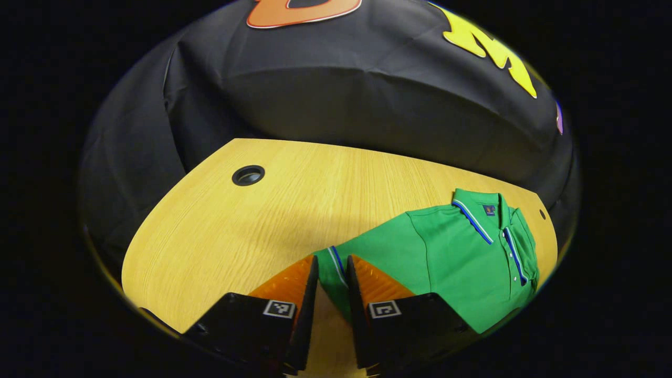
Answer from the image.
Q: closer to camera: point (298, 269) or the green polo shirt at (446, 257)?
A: Point (298, 269), by the look of it.
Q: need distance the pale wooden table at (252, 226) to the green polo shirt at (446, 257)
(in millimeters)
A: Estimated: 210 mm.
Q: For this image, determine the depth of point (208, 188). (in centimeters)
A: The depth is 19.7 cm.
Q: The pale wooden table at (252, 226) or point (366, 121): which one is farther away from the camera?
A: Point (366, 121), by depth.
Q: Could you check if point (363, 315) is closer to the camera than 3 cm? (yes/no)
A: No
